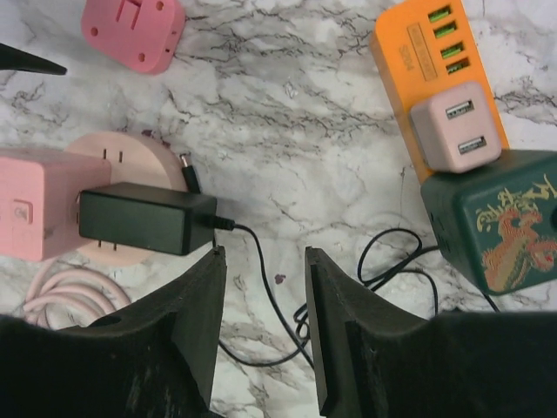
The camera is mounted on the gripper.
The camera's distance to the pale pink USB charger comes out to 16.2 centimetres.
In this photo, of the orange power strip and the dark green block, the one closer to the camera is the dark green block.
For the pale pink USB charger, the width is 4.1 centimetres.
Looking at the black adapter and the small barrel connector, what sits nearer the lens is the black adapter.
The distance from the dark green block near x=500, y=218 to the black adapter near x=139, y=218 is 18.7 centimetres.
